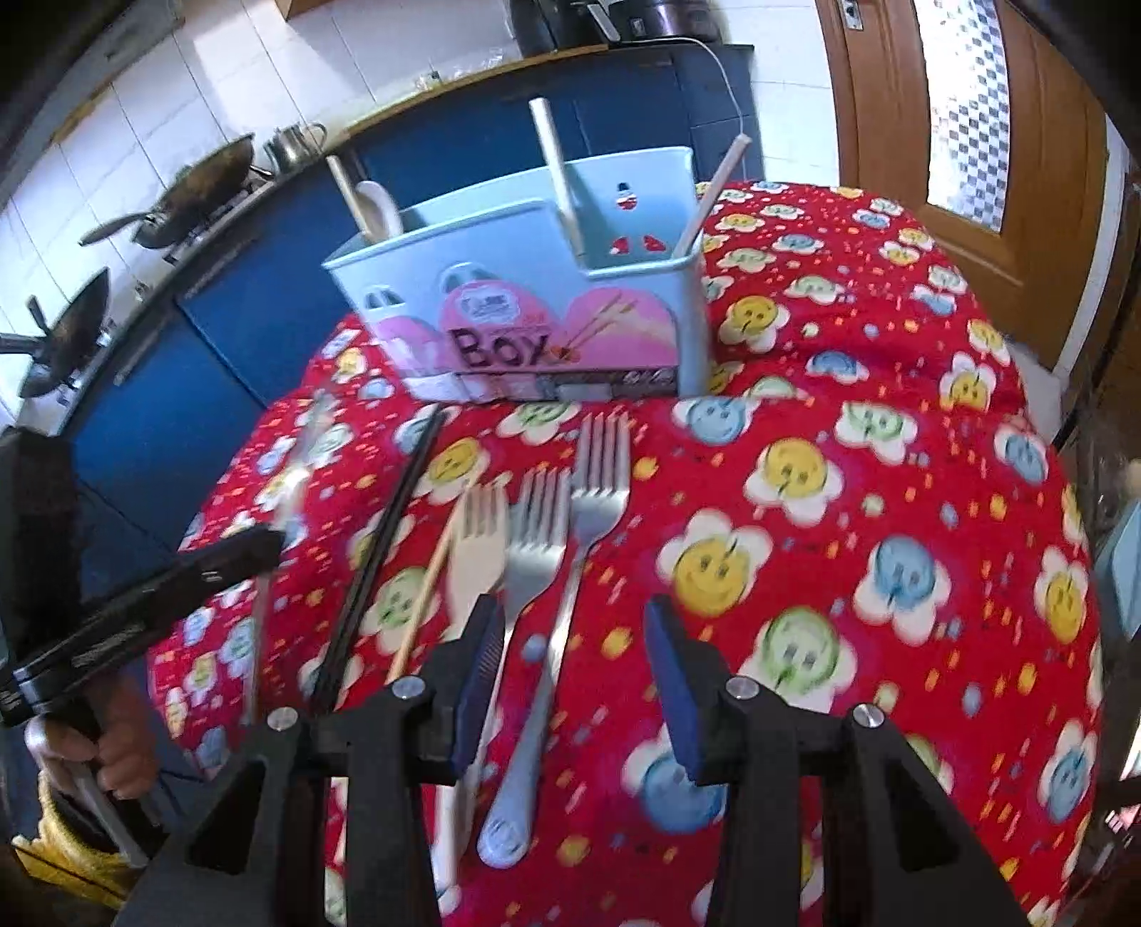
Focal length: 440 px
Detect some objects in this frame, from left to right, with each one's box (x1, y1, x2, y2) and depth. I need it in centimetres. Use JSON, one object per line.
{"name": "blue kitchen cabinet", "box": [176, 168, 356, 406], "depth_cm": 54.4}
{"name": "black chopstick", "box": [309, 406, 445, 717], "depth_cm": 16.5}
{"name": "light blue plastic box", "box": [323, 147, 711, 396], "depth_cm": 18.0}
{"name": "blue kitchen cabinet", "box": [352, 73, 588, 208], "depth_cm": 59.5}
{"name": "wooden chopstick", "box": [385, 483, 471, 685], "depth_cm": 15.9}
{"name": "silver metal fork", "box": [432, 469, 570, 893], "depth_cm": 17.6}
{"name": "silver metal fork", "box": [477, 414, 630, 869], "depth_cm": 18.0}
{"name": "blue kitchen cabinet", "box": [692, 115, 763, 180], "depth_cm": 91.2}

